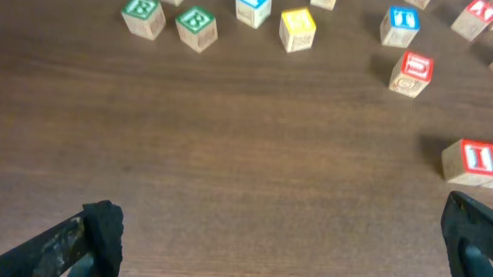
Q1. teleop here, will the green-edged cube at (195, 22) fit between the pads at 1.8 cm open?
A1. No.

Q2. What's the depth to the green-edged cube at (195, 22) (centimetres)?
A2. About 31.6 cm.

